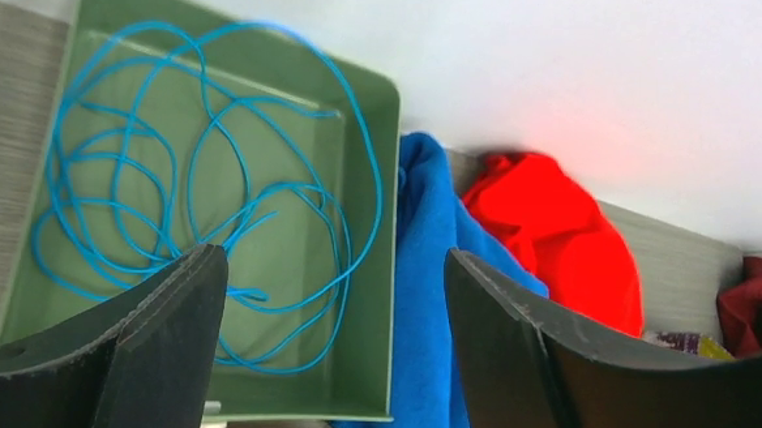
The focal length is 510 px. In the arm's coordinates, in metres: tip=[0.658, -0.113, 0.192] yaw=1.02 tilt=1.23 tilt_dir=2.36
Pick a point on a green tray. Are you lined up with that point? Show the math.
Green tray: pixel (285, 260)
Going straight down, the gripper lands at: (178, 297)
Gap right in the picture ≈ 0.063 m
Gap up in the picture ≈ 0.026 m
Picture right, in the arm's axes = (cos(yaw), sin(yaw)) = (cos(1.02), sin(1.02)) = (0.523, 0.852)
Picture up, in the arm's axes = (-sin(yaw), cos(yaw)) = (-0.852, 0.523)
Move = gap right × picture right + gap up × picture up = 0.063 × (0.523, 0.852) + 0.026 × (-0.852, 0.523) = (0.011, 0.067) m
Target = tip + move = (0.658, -0.113) + (0.011, 0.067) = (0.669, -0.046) m
Distance to move = √(0.011² + 0.067²) = 0.068 m
Lined up (within 0.02 m)? 0.068 ≥ 0.02, so no
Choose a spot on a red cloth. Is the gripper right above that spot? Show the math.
Red cloth: pixel (525, 201)
Going straight down, the gripper lands at: (178, 297)
Gap right in the picture ≈ 0.239 m
Gap up in the picture ≈ 0.077 m
Picture right, in the arm's axes = (cos(yaw), sin(yaw)) = (cos(1.02), sin(1.02)) = (0.523, 0.852)
Picture up, in the arm's axes = (-sin(yaw), cos(yaw)) = (-0.852, 0.523)
Move = gap right × picture right + gap up × picture up = 0.239 × (0.523, 0.852) + 0.077 × (-0.852, 0.523) = (0.059, 0.244) m
Target = tip + move = (0.658, -0.113) + (0.059, 0.244) = (0.717, 0.131) m
Distance to move = √(0.059² + 0.244²) = 0.251 m
Lined up (within 0.02 m)? 0.251 ≥ 0.02, so no
